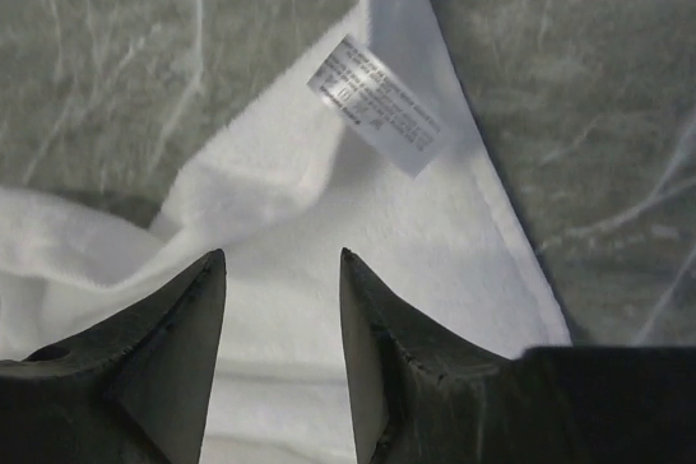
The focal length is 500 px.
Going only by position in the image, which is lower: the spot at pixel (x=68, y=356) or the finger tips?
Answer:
The spot at pixel (x=68, y=356) is lower in the image.
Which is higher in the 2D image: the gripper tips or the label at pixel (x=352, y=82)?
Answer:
In the 2D image, the label at pixel (x=352, y=82) appears higher than the gripper tips.
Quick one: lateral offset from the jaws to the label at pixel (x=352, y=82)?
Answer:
The lateral move that lines the hand up with the label at pixel (x=352, y=82) is 3 cm right.
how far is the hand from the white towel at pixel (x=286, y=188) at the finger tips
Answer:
The distance separating the white towel at pixel (x=286, y=188) from the fingertips is 10 cm.
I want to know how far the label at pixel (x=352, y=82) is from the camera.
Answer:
Judging by eye, the label at pixel (x=352, y=82) is 21 cm from the camera.
